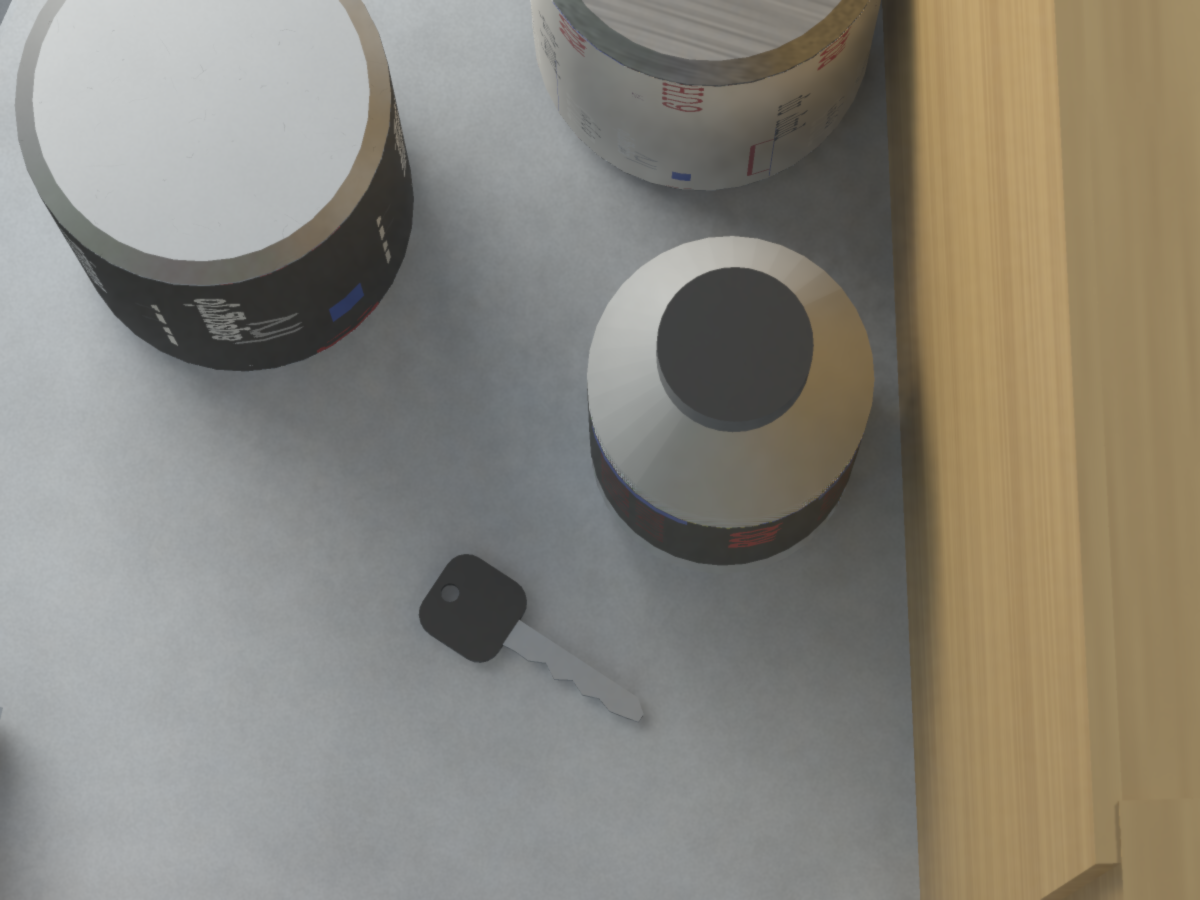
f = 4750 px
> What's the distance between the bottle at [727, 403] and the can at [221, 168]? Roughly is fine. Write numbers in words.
Four inches.
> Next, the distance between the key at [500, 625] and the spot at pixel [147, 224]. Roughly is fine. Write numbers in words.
Six inches.
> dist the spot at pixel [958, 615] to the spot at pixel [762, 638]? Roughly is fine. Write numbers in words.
Six inches.
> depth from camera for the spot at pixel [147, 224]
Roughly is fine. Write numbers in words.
Thirty-six inches.
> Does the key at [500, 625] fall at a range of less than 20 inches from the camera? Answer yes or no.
No.
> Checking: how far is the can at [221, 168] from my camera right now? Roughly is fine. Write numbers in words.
Thirty-seven inches.
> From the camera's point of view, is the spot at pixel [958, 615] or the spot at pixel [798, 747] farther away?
The spot at pixel [798, 747].
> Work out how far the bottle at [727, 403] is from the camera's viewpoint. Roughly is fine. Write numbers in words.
Thirty-six inches.
